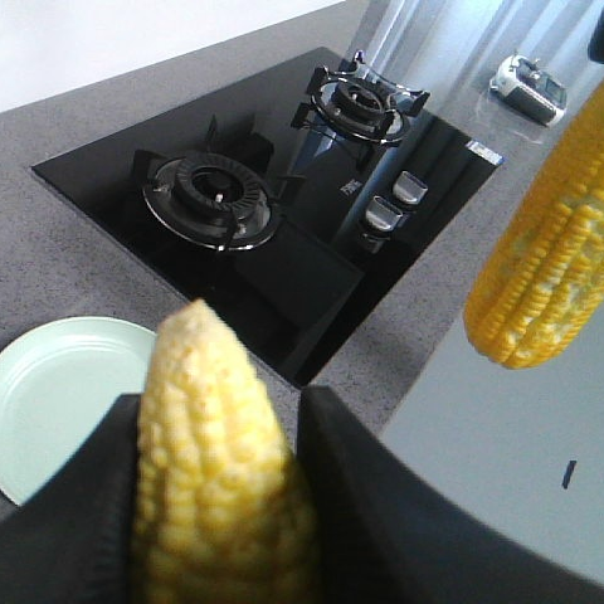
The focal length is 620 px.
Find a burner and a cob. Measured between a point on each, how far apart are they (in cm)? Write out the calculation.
Burner: pixel (206, 198), depth ≈ 74.5 cm
Cob: pixel (224, 522), depth ≈ 8.6 cm
Difference in the image plane ≈ 12.4 cm
Depth difference = 74.5 − 8.6 = 65.9 cm
Distance = √(difference in the image plane² + depth difference²) = √(12.4² + 65.9²) = 67.1 cm
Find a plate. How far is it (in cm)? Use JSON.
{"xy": [50, 386], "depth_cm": 53.7}
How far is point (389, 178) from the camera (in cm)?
95.1
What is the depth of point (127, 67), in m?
0.935
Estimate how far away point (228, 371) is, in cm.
9.7
